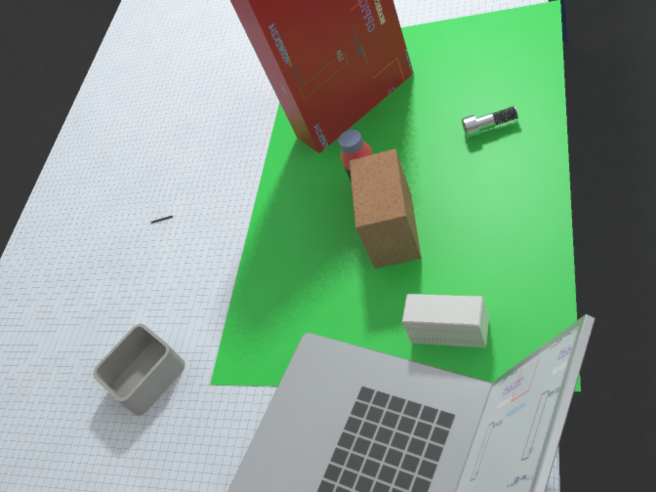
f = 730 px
In camera coordinates, the bolt at (487, 121) has a depth of 100 cm.
Depth comparison of the box at (384, 209) and point (125, 27): the farther is point (125, 27).
From the viewpoint of this photo, the block at (446, 320) is 81 cm away.
Of the tray at (135, 366) and point (275, 473), nearest the camera position is point (275, 473).
Of point (60, 427) and point (401, 58), the lower depth value goes to point (60, 427).
The range from the camera to point (190, 292) is 101 cm.
The depth of point (20, 315) is 109 cm.
From the viewpoint of this photo, point (313, 239) is 100 cm away.
